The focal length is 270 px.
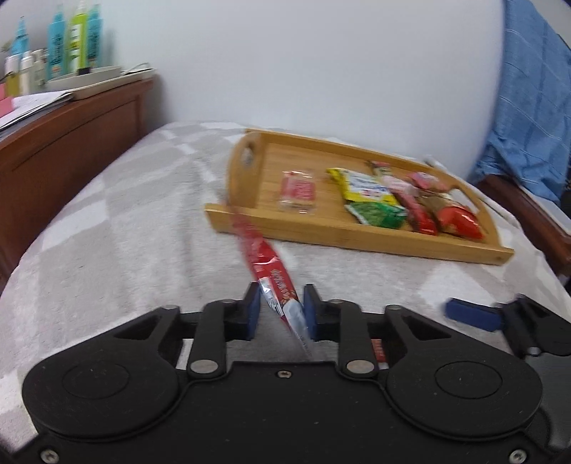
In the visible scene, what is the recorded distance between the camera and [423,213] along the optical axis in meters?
0.286

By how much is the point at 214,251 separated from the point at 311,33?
1.837ft

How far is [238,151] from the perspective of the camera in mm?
300

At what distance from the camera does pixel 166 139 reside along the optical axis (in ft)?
1.489

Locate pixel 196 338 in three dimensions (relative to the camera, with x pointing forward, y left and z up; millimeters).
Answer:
(73, 27, -34)

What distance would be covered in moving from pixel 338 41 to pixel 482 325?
62.6 centimetres

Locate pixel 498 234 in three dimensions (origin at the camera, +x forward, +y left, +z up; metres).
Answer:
(0.275, -0.290, -0.013)

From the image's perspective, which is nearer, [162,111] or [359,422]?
[359,422]

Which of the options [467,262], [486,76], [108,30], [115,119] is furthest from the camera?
[486,76]

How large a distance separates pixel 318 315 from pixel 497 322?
15.7 cm

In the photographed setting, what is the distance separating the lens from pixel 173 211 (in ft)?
0.845

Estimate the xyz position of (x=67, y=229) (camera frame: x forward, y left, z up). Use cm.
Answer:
(22.7, 24.4, -0.5)

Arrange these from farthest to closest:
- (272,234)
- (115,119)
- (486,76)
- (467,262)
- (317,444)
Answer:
(486,76) > (115,119) > (467,262) > (272,234) > (317,444)

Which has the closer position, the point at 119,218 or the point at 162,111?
the point at 119,218

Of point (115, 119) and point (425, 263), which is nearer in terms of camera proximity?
point (425, 263)

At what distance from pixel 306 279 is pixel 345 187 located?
0.136m

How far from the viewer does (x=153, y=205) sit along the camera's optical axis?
10.54 inches

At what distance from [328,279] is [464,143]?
28.66 inches

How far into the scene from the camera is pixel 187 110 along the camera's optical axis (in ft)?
1.993

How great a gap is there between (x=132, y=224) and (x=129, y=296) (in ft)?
0.306

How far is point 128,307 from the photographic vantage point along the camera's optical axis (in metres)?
0.169

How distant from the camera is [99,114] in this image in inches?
13.55

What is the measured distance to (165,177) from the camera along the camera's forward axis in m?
0.319
